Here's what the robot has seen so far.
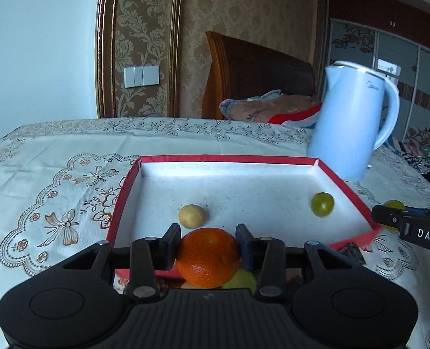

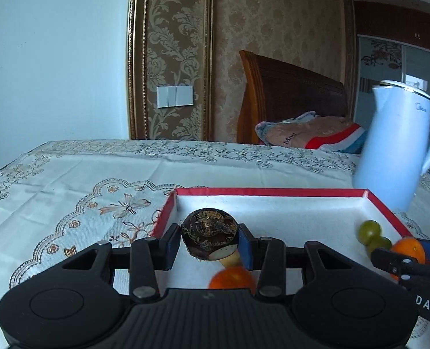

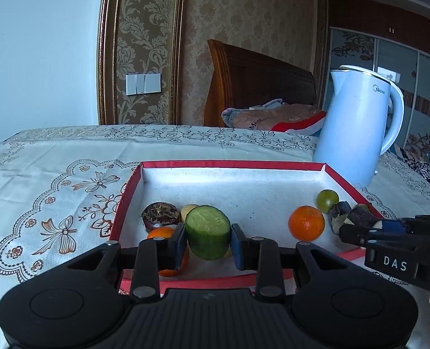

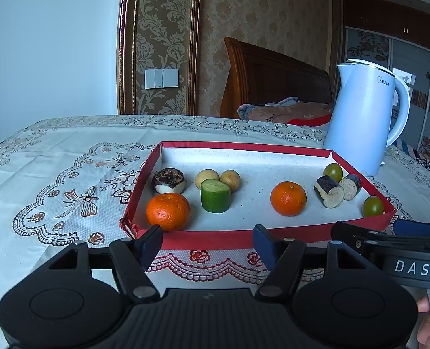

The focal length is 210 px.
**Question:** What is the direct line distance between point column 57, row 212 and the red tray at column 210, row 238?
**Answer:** Point column 57, row 212 and the red tray at column 210, row 238 are 19.4 centimetres apart.

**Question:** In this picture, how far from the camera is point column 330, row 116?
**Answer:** Looking through the camera, point column 330, row 116 is about 150.0 centimetres away.

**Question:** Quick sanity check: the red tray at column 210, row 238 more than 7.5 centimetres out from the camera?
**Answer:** yes

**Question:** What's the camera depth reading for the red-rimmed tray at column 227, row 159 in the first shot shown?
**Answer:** In camera coordinates, the red-rimmed tray at column 227, row 159 in the first shot shown has a depth of 34.5 centimetres.

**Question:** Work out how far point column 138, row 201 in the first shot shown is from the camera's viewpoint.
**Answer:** The distance from the camera to point column 138, row 201 in the first shot shown comes out to 27.5 centimetres.

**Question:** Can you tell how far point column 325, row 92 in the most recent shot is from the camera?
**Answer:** The z-distance from the camera to point column 325, row 92 in the most recent shot is 219.5 centimetres.

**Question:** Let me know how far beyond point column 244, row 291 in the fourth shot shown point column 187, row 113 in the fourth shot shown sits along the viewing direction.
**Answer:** The camera's distance to point column 187, row 113 in the fourth shot shown is greater than its distance to point column 244, row 291 in the fourth shot shown by 103.6 centimetres.

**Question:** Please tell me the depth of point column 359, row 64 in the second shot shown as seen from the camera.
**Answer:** The distance from the camera to point column 359, row 64 in the second shot shown comes out to 260.7 centimetres.

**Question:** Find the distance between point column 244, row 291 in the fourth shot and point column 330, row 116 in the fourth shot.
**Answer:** The distance of point column 244, row 291 in the fourth shot from point column 330, row 116 in the fourth shot is about 177.5 centimetres.

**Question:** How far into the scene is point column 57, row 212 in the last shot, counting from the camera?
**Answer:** Point column 57, row 212 in the last shot appears at a camera distance of 21.3 centimetres.

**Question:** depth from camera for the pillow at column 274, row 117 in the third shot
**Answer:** The distance from the camera to the pillow at column 274, row 117 in the third shot comes out to 119.5 centimetres.

